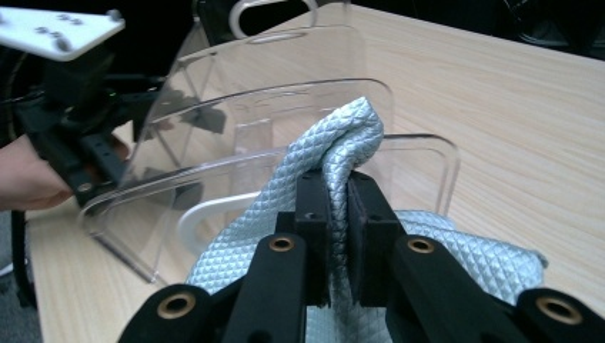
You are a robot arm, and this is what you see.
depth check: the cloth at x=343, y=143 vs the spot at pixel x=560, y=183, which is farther The spot at pixel x=560, y=183
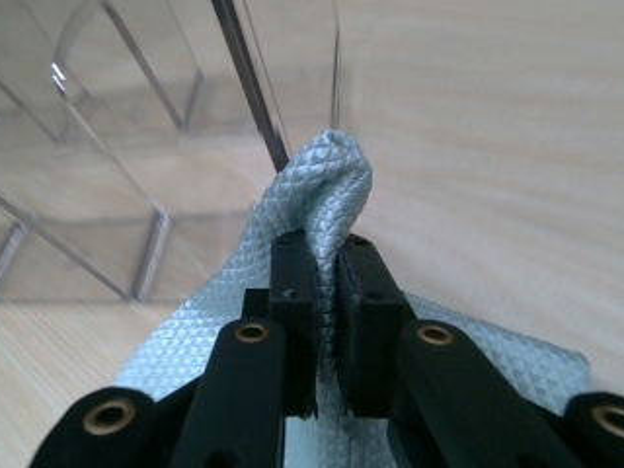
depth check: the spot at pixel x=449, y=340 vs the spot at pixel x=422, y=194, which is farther The spot at pixel x=422, y=194
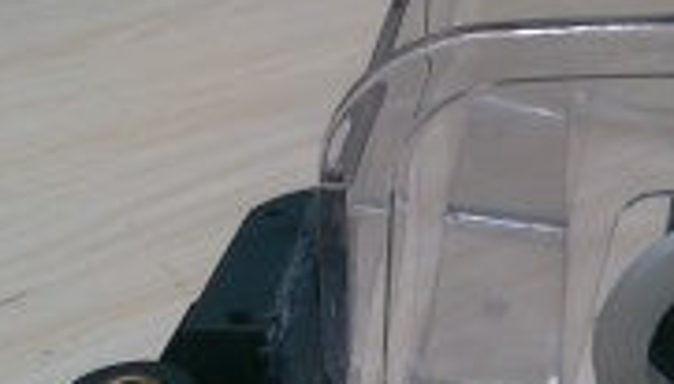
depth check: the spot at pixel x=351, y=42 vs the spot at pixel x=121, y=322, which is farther The spot at pixel x=351, y=42
